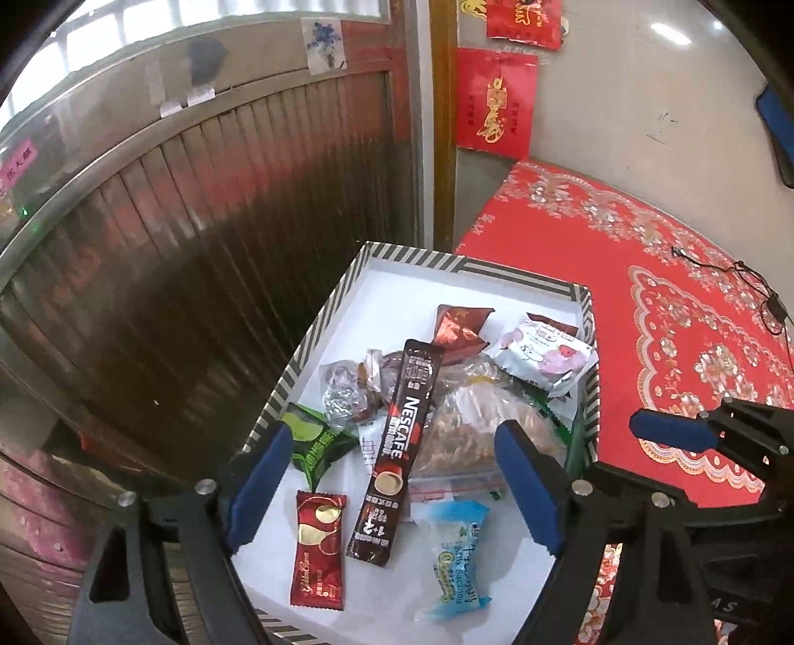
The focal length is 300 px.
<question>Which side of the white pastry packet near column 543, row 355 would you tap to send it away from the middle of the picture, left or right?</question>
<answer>left</answer>
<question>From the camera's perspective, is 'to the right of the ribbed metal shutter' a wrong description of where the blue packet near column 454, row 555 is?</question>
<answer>no</answer>
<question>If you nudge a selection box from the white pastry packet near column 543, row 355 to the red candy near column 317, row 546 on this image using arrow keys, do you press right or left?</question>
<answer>left</answer>
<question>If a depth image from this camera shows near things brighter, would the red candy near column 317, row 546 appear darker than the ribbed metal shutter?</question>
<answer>no</answer>
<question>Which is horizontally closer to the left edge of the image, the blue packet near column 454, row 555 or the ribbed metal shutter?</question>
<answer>the ribbed metal shutter</answer>
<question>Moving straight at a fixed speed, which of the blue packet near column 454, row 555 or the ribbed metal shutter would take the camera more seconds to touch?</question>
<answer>the ribbed metal shutter</answer>
